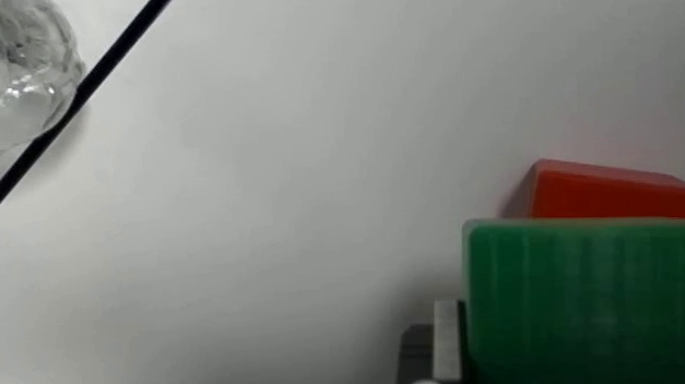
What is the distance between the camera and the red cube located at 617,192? 215 mm
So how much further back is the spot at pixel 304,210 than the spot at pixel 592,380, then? 158 mm
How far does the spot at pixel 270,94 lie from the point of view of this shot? 287 mm
